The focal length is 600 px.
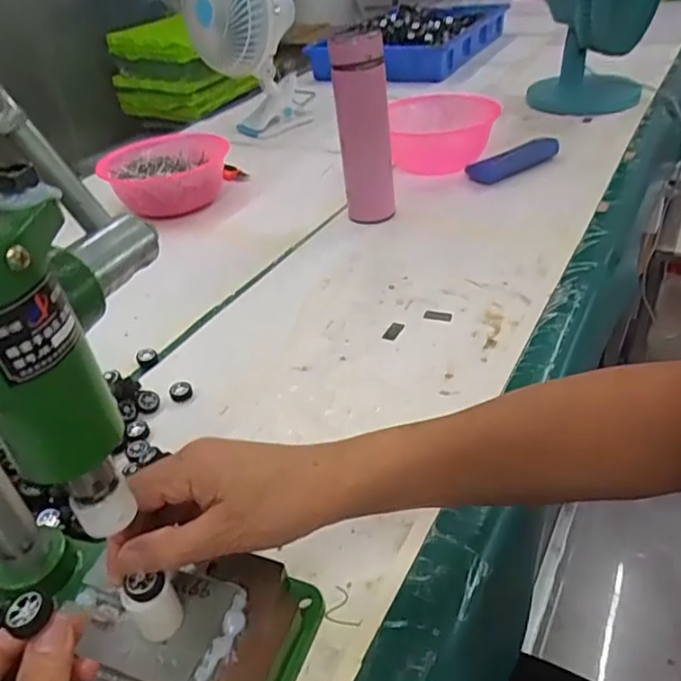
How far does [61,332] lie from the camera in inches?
8.42

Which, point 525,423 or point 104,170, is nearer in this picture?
point 525,423

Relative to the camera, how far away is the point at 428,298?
63.0 centimetres

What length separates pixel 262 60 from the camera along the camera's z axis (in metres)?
1.061

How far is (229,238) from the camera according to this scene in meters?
0.790

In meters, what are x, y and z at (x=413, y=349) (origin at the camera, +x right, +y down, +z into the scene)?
(0.069, 0.009, 0.564)

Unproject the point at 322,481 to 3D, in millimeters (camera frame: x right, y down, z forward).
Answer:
(-10, 75, 320)

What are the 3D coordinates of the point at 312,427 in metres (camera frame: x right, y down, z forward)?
(-0.024, 0.073, 0.502)

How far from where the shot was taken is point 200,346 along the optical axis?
1.939 feet

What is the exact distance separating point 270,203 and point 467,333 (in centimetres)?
41.9

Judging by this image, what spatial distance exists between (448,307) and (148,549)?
0.404m

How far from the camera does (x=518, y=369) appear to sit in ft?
1.755

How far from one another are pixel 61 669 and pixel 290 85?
122.6cm

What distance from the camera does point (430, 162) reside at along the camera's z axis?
0.890m

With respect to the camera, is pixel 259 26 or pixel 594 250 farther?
pixel 259 26

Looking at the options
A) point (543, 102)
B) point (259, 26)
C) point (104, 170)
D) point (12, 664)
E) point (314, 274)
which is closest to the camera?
point (12, 664)

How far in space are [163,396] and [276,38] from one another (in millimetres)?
788

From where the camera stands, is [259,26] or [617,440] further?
[259,26]

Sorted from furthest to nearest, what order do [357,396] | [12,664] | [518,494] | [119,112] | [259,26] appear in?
[119,112], [259,26], [357,396], [518,494], [12,664]

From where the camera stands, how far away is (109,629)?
33.2 centimetres

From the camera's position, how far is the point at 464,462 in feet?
1.098

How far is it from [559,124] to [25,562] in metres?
1.020

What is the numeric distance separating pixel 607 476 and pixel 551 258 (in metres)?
0.424
